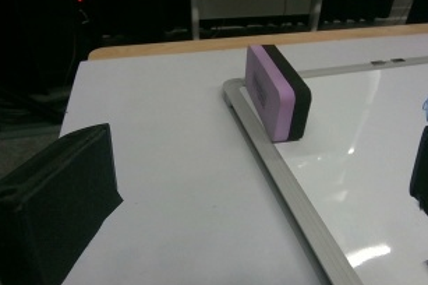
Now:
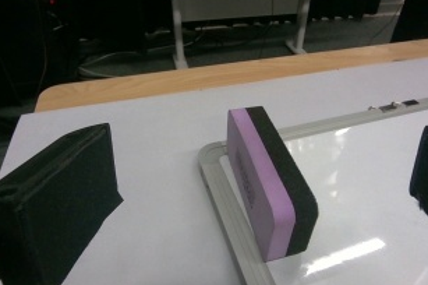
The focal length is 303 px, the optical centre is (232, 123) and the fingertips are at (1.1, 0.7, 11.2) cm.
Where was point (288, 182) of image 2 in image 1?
[290, 80]
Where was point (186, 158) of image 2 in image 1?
[212, 91]
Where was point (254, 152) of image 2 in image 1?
[267, 66]
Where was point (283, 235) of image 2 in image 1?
[286, 113]
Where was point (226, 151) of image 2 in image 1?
[244, 80]
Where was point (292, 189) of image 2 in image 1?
[293, 84]
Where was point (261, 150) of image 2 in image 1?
[272, 65]
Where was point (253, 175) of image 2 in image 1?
[265, 80]
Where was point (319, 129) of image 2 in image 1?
[320, 73]
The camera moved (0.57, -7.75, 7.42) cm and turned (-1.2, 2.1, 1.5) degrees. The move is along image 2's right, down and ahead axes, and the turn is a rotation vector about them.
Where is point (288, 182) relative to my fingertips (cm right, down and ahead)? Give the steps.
Same point in image 1: (290, 80)
Lens distortion: small
With the camera's turn undone = (290, 80) rotated by (1.2, -2.1, -1.5) degrees = (278, 72)
Disparity in y = 72 − 182 = -110 px
Pixels from centre = 72 − 123 = -51 px
Depth = (focal length × move down − pixels from centre × move ahead) ÷ disparity = (303 × (-7.75) − (-51) × 7.42) ÷ (-110) = (-2348.25 − (-378.42)) ÷ (-110) = -1969.83 ÷ (-110) = 17.9 cm
Right of the camera = (x − centre x) × depth ÷ focal length = (288 − 232) × 17.9 ÷ 303 = 3.3 cm
Down from the camera = (y − centre y) × depth ÷ focal length = (182 − 123) × 17.9 ÷ 303 = 3.5 cm
Offset = (right, down, depth) − fingertips = (3.3, 3.5, 17.9) − (1.1, 0.7, 11.2) = (2.2, 2.8, 6.7) cm
Between the fingers? no
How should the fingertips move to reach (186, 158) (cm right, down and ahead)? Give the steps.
Same point in image 1: (212, 91)
Lens distortion: small
With the camera's turn undone = (212, 91) rotated by (1.2, -2.1, -1.5) degrees = (200, 85)
Disparity in y = 85 − 158 = -73 px
Pixels from centre = 85 − 123 = -38 px
Depth = (focal length × move down − pixels from centre × move ahead) ÷ disparity = (303 × (-7.75) − (-38) × 7.42) ÷ (-73) = (-2348.25 − (-281.96)) ÷ (-73) = -2066.29 ÷ (-73) = 28.3 cm
Right of the camera = (x − centre x) × depth ÷ focal length = (186 − 232) × 28.3 ÷ 303 = -4.3 cm
Down from the camera = (y − centre y) × depth ÷ focal length = (158 − 123) × 28.3 ÷ 303 = 3.3 cm
Offset = (right, down, depth) − fingertips = (-4.3, 3.3, 28.3) − (1.1, 0.7, 11.2) = (-5.4, 2.6, 17.1) cm
Between the fingers? no
